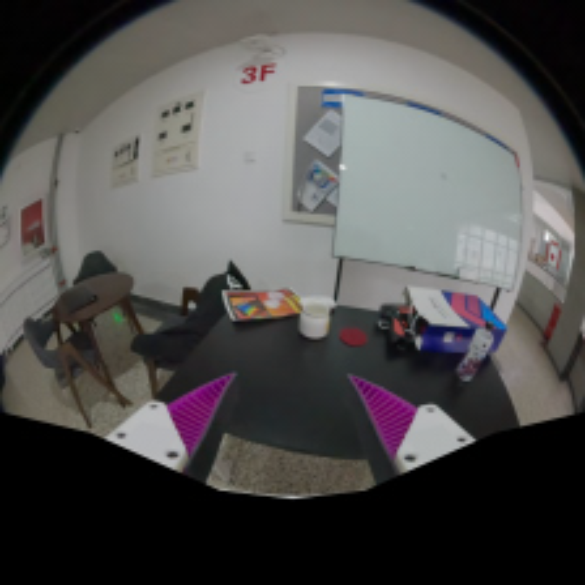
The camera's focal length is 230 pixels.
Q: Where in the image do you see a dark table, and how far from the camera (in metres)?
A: (x=283, y=379), 0.526m
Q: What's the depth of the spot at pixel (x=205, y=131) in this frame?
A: 1.340m.
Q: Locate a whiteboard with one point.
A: (x=426, y=178)
